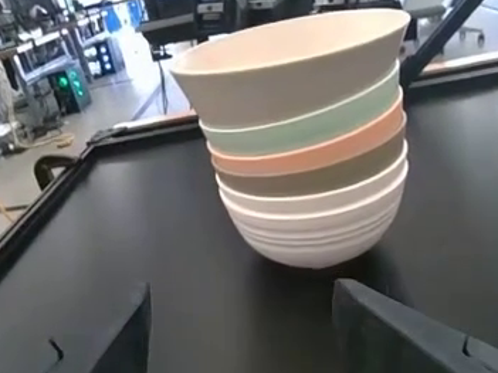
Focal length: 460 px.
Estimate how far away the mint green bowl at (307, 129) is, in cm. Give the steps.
Real size ≈ 13.2 cm
Edge pixels: (213, 146), (398, 90)
Apparent size = √((398 − 213)² + (146 − 90)²) = 193 px
Depth = focal length × real size / apparent size = 460 × 13.2 / 193 = 31.5 cm
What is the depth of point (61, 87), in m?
5.12
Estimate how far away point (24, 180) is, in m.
3.62
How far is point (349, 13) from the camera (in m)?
0.36
